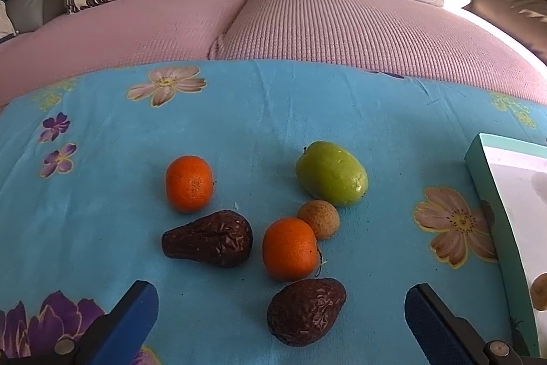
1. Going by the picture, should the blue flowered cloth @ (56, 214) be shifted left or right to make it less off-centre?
Right
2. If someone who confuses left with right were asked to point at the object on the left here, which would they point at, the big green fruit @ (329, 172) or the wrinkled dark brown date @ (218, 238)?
The big green fruit
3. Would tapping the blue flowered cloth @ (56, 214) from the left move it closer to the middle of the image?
Yes
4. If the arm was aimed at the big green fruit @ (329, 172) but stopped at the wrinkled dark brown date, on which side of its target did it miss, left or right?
Left
